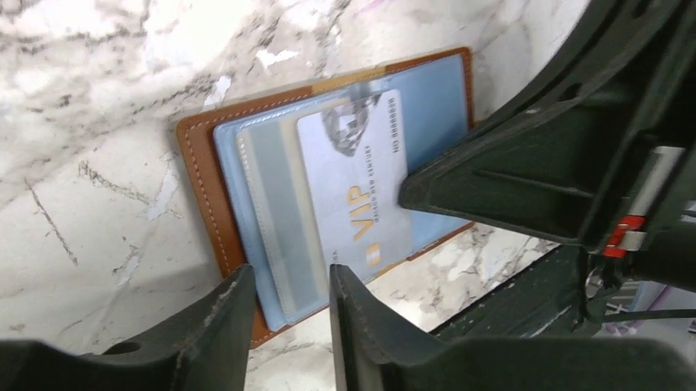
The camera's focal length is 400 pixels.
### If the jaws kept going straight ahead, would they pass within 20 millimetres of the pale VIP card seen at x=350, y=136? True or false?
false

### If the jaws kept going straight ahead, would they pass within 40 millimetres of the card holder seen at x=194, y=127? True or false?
false

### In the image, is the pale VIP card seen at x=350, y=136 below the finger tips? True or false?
False.

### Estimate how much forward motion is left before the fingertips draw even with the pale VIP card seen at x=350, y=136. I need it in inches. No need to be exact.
2 inches from the fingertips.

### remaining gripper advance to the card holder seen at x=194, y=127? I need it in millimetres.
34 millimetres ahead.

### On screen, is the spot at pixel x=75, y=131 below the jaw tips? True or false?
False.

